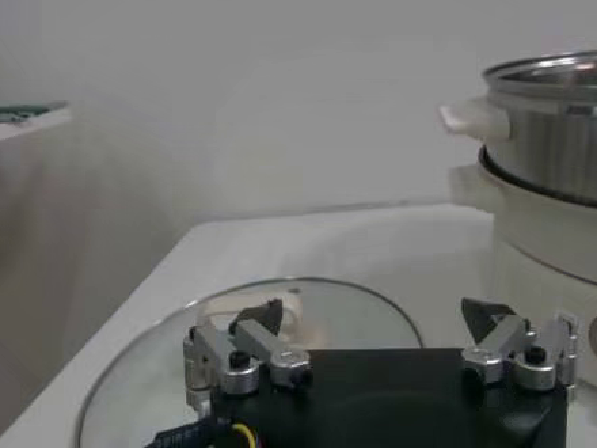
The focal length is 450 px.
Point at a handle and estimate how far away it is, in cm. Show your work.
Pixel: (474, 118)
Edge pixels: (447, 130), (506, 115)
Apparent span = √((506 - 447)² + (130 - 115)²) = 61 px
Physical span ≈ 4.2 cm
Distance from the camera = focal length · physical span / apparent span = 450 · 4.2 / 61 = 31.0 cm
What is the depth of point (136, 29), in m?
0.638
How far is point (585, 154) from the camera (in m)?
0.262
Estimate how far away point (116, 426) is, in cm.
34.3
